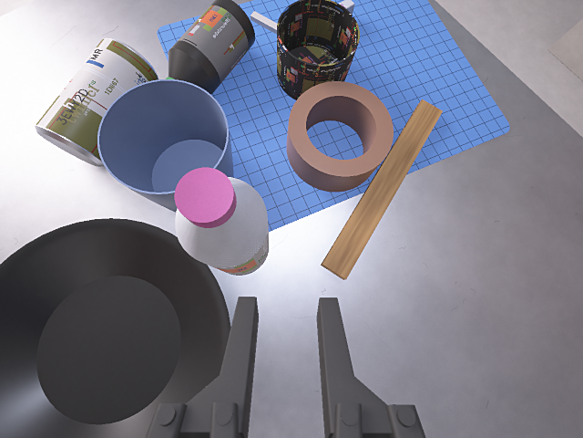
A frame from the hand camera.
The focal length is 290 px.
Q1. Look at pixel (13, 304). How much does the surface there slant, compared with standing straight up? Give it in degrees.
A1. 60°

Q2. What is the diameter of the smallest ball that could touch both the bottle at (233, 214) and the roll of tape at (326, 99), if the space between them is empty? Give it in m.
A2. 0.07 m

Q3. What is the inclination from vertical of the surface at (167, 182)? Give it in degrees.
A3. 90°

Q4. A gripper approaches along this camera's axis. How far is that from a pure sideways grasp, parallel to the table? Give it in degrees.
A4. 76°

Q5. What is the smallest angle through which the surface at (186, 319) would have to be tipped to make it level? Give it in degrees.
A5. 30°

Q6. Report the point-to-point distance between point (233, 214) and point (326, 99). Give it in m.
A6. 0.21 m

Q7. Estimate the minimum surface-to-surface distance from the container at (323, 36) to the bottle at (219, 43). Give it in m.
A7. 0.03 m

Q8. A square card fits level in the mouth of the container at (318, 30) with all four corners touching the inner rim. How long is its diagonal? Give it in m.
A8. 0.09 m

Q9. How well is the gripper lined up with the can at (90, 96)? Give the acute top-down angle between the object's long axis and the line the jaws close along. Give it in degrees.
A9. 66°

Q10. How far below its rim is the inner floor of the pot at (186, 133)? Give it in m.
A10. 0.09 m

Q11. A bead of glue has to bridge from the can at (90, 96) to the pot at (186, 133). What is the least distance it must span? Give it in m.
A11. 0.03 m

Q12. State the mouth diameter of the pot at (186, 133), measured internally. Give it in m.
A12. 0.10 m

